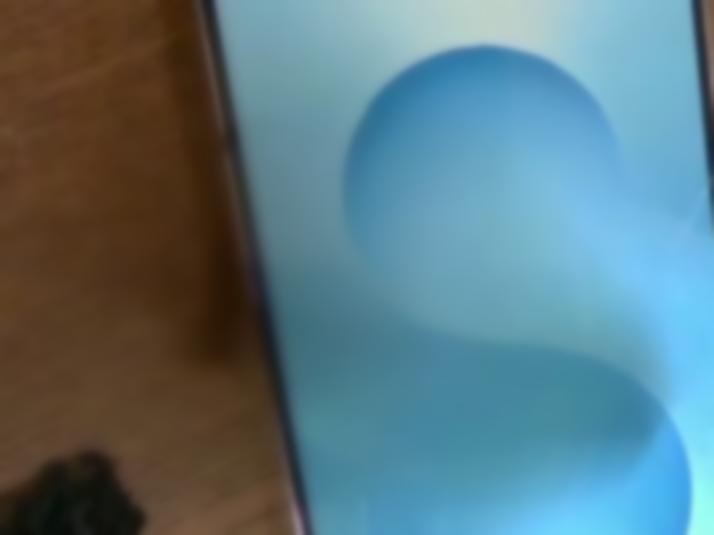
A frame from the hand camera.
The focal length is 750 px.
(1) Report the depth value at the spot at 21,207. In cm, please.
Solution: 11.8 cm from the camera.
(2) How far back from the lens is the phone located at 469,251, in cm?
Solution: Close to 10.8 cm.
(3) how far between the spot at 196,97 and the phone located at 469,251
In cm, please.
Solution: Straight line: 4.6 cm.
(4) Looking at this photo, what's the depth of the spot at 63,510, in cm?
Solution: Depth: 9.3 cm.
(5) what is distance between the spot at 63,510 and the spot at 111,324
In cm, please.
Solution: The distance is about 3.3 cm.
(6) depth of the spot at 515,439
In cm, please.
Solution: Its depth is about 11.2 cm.
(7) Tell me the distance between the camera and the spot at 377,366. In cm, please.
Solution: I'd estimate 11.2 cm.
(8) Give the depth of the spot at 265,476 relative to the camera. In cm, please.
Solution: It's roughly 12.4 cm from the lens.
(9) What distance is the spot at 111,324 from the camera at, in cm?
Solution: Maybe 12.1 cm.
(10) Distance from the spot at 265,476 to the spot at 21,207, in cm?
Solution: Just about 5.5 cm.
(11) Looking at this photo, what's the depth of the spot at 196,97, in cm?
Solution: The depth is 11.4 cm.
